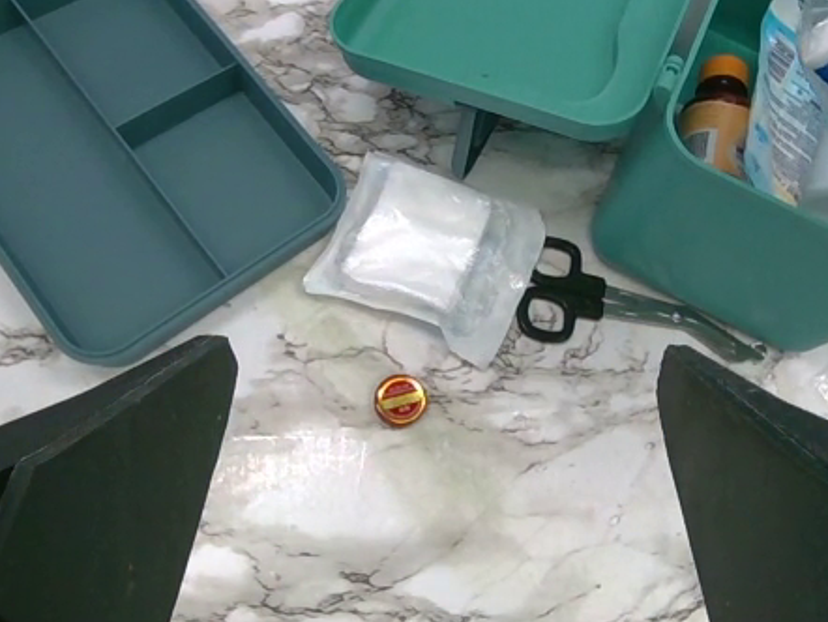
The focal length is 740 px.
Along the gripper's forward direction, how far do the fingertips have left to the cap at x=399, y=401?
(a) 8.1 inches
(b) 5.7 inches
(c) 4.1 inches
=> c
Measure the gap from the fingertips to the brown bottle.
(a) 12.0 inches
(b) 25.8 inches
=> a
Looking at the image, how far left or right of the fingertips is the cap at x=399, y=401?
(a) 1.1 inches to the left
(b) 1.1 inches to the right
=> a
To get my fingers lined up with the dark teal compartment tray at x=117, y=150, which way and how far do I move sideways?
(a) 7.3 inches to the right
(b) 7.3 inches to the left
=> b
